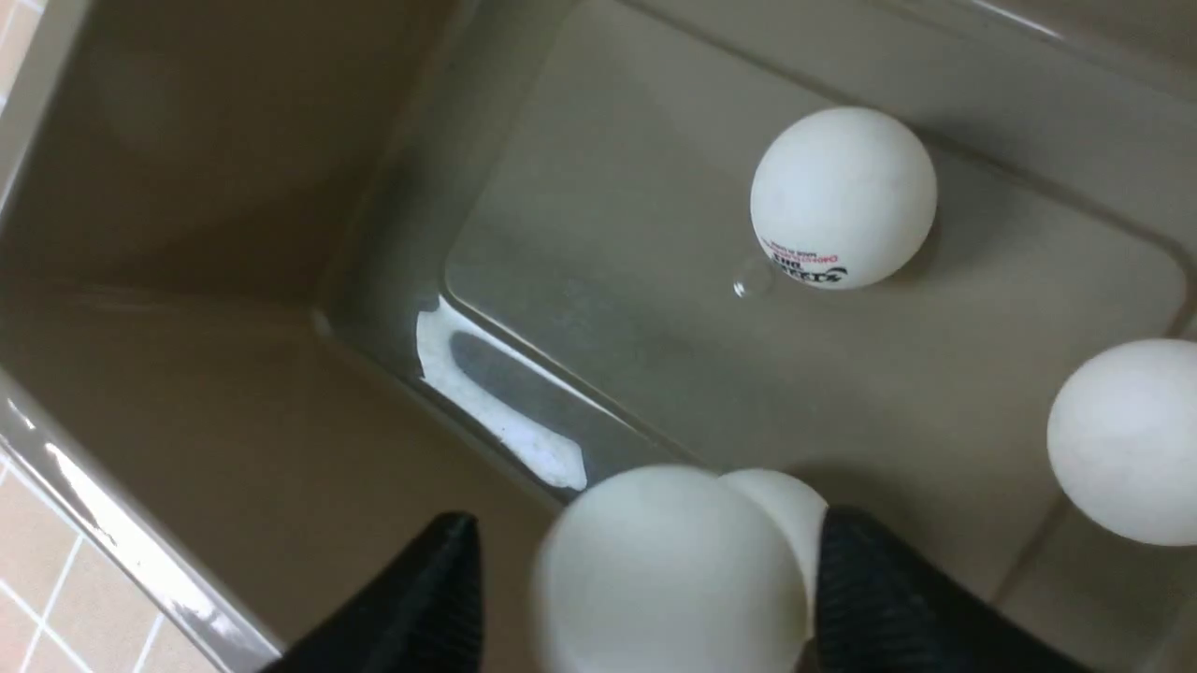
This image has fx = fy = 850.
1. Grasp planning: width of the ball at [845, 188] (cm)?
My estimate is 3.7 centimetres.
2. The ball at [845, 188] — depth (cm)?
That's 16.7 centimetres.
